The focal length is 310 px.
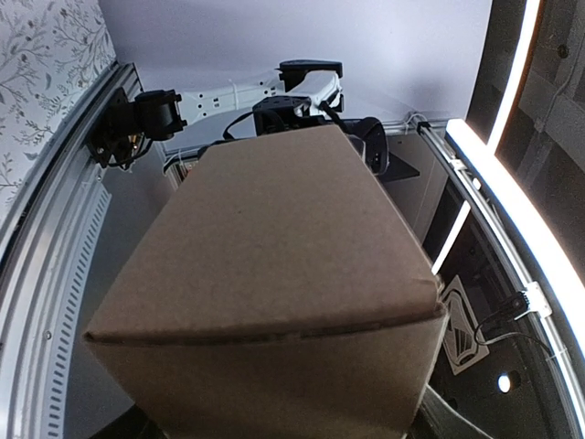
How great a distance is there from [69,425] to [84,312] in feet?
0.537

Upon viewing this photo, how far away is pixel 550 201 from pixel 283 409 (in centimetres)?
271.5

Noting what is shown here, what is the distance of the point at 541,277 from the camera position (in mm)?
425

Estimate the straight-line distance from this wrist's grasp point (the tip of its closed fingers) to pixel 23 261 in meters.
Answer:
0.348

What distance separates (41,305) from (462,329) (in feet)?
11.765

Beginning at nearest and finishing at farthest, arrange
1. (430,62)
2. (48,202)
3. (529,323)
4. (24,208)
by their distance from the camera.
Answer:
(24,208) < (48,202) < (529,323) < (430,62)

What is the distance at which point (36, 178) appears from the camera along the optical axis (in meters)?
0.301

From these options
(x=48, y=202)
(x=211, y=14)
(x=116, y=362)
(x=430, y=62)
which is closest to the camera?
(x=116, y=362)

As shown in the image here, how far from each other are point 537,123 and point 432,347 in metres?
2.529

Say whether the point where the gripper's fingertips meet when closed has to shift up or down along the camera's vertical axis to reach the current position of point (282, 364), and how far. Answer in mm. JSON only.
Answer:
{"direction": "up", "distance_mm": 29}

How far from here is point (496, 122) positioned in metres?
1.857

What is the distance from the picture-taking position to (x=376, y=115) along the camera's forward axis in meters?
0.826

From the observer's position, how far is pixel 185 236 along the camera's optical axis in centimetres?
6.8

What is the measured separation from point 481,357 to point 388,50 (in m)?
3.127

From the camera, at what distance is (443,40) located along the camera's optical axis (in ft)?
2.167

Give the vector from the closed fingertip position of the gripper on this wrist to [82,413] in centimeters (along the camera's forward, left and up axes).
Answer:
(19.3, 26.9, -20.5)

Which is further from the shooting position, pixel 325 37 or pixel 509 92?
pixel 509 92

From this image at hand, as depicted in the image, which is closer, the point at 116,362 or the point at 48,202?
the point at 116,362

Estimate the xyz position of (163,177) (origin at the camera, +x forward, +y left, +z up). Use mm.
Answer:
(785, 339, 100)

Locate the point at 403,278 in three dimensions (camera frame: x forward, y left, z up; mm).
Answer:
(47, -18, -10)

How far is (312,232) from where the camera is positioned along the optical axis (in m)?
0.061

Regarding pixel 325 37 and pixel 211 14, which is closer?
pixel 211 14

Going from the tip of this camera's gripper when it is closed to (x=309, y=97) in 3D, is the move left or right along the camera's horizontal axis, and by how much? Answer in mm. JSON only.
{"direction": "right", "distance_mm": 24}

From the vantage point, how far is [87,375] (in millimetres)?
326

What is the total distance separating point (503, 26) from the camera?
1.769m

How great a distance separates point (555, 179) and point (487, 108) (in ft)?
2.918

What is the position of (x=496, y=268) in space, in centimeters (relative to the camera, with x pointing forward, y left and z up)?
(255.5, -201.9, -52.0)
